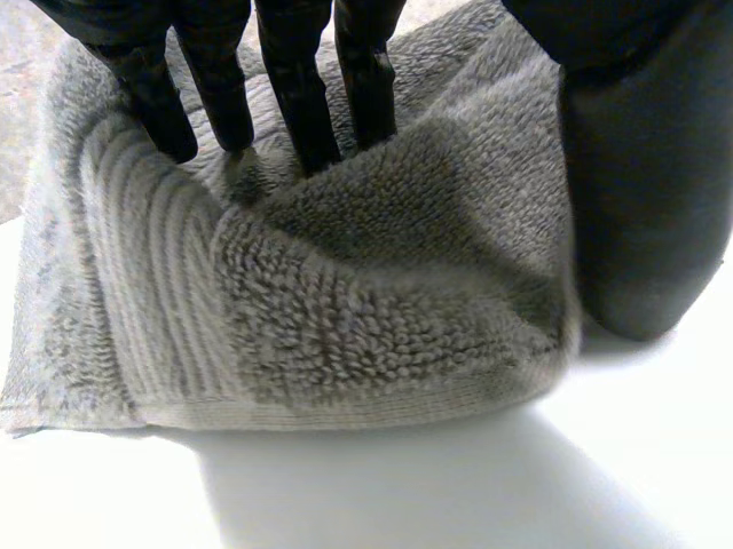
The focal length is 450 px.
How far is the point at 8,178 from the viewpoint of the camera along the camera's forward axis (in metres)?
0.53

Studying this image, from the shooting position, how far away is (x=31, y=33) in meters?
0.50

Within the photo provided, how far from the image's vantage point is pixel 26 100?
51.4 cm

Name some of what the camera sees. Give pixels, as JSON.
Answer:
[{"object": "towel", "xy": [368, 297]}]
